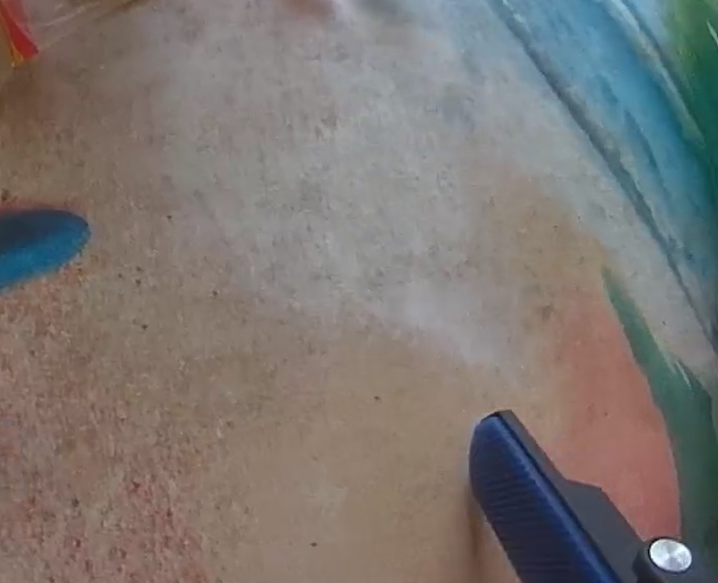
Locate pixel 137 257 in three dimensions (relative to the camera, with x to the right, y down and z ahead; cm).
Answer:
(-4.6, -0.7, 12.7)

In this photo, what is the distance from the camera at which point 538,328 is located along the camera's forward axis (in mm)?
140

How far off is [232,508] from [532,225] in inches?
3.73

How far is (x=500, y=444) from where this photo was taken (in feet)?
0.362

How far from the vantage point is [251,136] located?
0.146m

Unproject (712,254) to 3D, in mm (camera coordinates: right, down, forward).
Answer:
(104, -8, 163)

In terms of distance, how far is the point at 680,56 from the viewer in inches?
7.76

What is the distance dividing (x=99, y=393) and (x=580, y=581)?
9.2cm

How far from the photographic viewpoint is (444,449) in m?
0.124

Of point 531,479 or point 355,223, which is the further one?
point 355,223

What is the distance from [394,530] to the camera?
116 mm

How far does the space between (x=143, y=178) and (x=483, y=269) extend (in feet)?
0.263

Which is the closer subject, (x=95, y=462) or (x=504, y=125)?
(x=95, y=462)

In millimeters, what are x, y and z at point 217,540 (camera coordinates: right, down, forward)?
(-24, 46, 108)

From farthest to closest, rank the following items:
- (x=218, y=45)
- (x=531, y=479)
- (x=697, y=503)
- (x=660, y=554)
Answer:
1. (x=218, y=45)
2. (x=697, y=503)
3. (x=531, y=479)
4. (x=660, y=554)

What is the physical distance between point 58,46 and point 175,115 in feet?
0.140

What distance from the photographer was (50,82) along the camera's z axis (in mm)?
141

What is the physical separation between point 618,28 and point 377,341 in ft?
0.495

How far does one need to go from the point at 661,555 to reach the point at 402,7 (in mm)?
159

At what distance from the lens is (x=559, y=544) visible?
0.088m

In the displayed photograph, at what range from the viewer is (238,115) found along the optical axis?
14.7 centimetres

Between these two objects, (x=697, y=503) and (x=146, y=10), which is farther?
(x=146, y=10)

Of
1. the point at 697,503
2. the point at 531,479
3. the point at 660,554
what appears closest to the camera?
the point at 660,554
